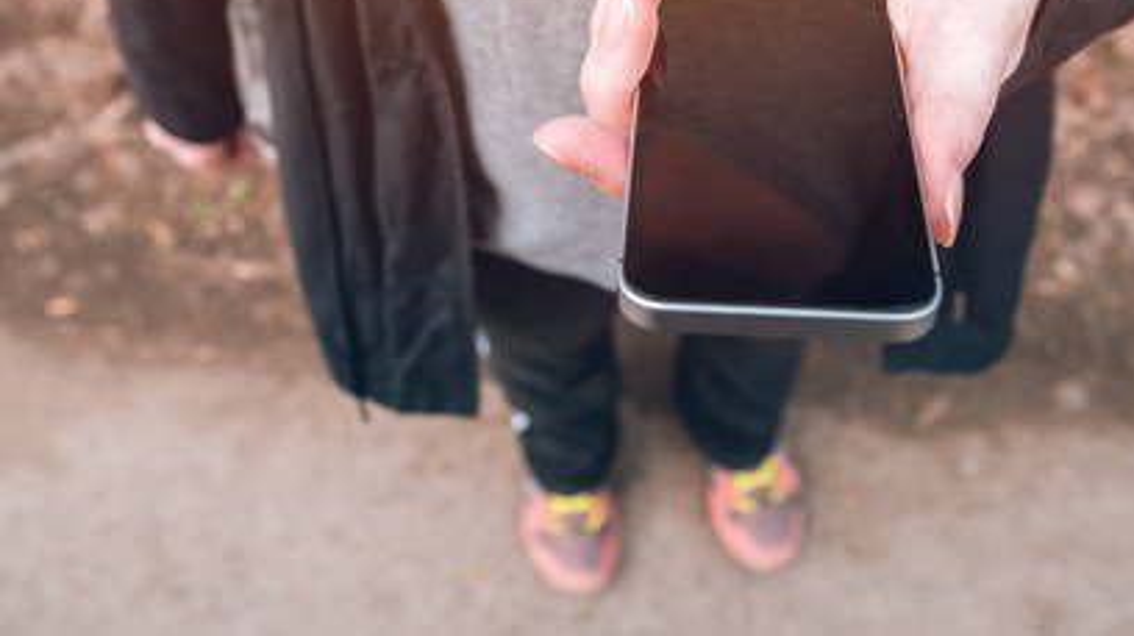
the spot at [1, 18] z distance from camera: 169 centimeters
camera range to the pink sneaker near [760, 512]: 130 centimeters
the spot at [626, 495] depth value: 138 centimeters
